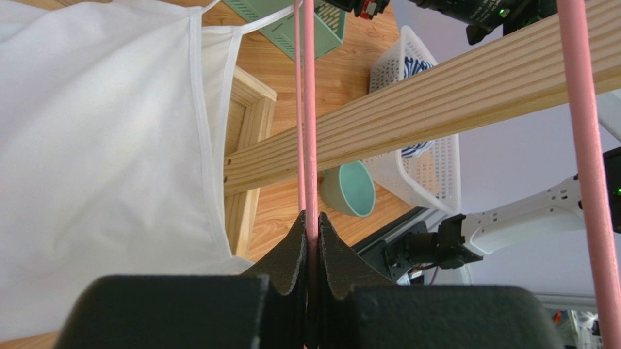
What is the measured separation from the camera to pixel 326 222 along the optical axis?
0.128 meters

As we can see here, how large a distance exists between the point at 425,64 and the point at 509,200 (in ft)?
1.438

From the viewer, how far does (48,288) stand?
0.732ft

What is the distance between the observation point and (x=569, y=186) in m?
0.427

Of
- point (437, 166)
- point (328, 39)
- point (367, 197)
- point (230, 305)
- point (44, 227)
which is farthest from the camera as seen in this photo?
point (437, 166)

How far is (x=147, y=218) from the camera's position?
250 mm

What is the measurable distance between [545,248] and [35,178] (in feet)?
3.121

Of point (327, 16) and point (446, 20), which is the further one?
point (446, 20)

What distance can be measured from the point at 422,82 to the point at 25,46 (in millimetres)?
287

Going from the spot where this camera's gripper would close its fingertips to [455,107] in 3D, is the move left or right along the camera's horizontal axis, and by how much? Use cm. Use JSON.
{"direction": "right", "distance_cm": 8.3}

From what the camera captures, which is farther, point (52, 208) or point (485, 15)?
point (485, 15)

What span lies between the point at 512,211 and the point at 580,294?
46.2cm

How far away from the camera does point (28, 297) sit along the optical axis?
21.8 centimetres

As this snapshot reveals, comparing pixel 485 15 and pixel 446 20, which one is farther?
pixel 446 20

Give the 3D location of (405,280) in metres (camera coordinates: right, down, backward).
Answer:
(0.184, 0.209, -0.635)

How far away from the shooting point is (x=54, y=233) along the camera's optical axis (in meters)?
0.220

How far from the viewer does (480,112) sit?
0.570 feet

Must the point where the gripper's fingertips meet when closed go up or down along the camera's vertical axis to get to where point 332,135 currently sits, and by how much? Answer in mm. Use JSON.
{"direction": "up", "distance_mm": 52}

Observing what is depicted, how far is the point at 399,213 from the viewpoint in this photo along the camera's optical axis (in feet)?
2.256

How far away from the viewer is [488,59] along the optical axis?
17.9 cm

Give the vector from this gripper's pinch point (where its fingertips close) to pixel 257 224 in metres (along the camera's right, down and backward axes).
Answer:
(-0.075, 0.042, -0.263)

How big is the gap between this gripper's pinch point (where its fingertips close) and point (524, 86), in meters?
0.128

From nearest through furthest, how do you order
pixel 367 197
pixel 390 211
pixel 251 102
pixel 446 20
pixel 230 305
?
1. pixel 230 305
2. pixel 251 102
3. pixel 367 197
4. pixel 390 211
5. pixel 446 20

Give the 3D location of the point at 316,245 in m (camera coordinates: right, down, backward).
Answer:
(0.000, 0.023, -0.105)

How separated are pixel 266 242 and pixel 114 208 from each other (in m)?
0.209

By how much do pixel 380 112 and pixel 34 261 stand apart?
0.861 ft

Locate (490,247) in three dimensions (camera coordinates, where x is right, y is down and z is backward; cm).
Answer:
(29.7, 11.8, -52.9)
